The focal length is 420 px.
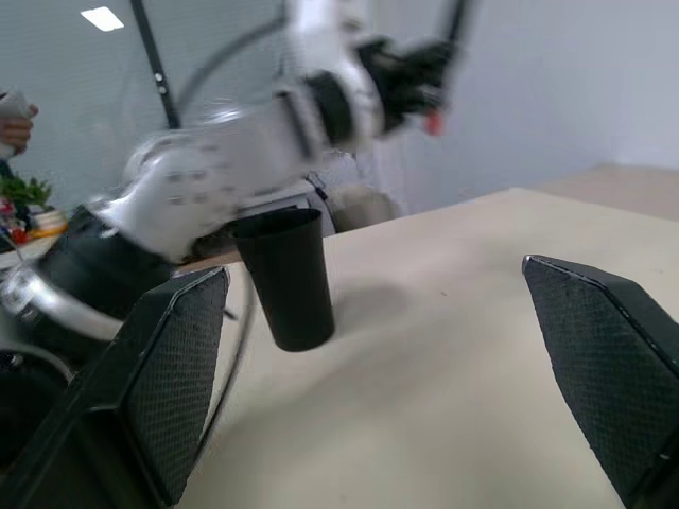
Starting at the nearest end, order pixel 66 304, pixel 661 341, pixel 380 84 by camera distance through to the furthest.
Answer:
pixel 661 341
pixel 66 304
pixel 380 84

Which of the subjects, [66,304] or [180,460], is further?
[66,304]

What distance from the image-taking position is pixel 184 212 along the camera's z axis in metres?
0.23

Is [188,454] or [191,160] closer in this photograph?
[188,454]

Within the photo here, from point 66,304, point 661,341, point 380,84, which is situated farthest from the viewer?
point 380,84

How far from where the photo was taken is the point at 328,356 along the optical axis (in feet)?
1.21

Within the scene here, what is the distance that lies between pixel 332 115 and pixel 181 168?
99mm

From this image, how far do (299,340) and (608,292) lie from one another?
1.059ft

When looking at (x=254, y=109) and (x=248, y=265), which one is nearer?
(x=254, y=109)

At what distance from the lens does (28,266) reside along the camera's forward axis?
211mm

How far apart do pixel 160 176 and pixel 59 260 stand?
66mm

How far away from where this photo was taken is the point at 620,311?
2.72 inches

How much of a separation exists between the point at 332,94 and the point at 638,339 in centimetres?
23.2

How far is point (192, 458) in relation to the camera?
7.6 cm

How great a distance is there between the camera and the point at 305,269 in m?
0.35

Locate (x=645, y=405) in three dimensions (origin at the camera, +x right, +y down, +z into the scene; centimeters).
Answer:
(4.7, 2.3, 6.3)

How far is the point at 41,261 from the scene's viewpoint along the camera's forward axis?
213 mm

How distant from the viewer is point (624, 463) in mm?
67

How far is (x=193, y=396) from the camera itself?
3.00 inches

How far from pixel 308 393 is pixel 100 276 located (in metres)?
0.18

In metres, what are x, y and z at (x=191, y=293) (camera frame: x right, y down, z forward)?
(-0.027, 0.008, 0.080)

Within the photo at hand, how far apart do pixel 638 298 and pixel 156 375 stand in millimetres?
81

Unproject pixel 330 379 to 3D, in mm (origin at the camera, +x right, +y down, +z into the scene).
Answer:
(-3, 101, 337)
